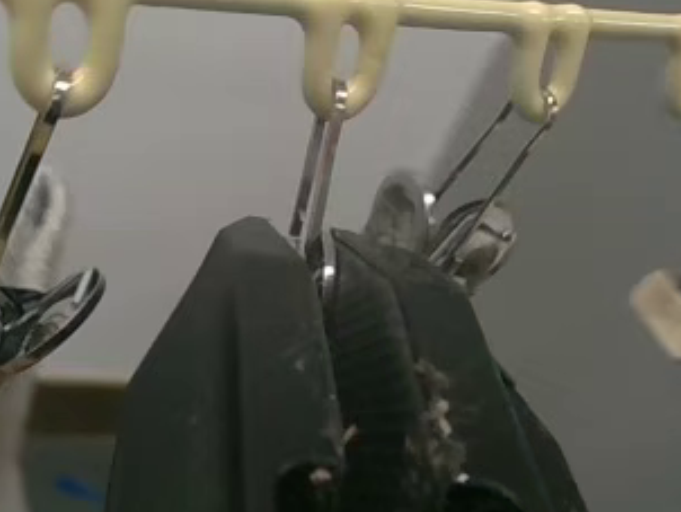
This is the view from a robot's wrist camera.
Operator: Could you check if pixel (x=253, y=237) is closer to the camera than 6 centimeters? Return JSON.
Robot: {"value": false}
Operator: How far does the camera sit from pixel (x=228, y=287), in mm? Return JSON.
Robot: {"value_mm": 79}
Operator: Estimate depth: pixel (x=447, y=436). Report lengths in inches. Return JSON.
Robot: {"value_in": 2.7}
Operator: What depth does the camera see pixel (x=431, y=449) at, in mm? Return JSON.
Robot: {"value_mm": 68}
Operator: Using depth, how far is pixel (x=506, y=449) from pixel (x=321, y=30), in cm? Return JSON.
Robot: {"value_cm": 6.8}
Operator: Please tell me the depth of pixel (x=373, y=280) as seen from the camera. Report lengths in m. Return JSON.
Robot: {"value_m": 0.084}
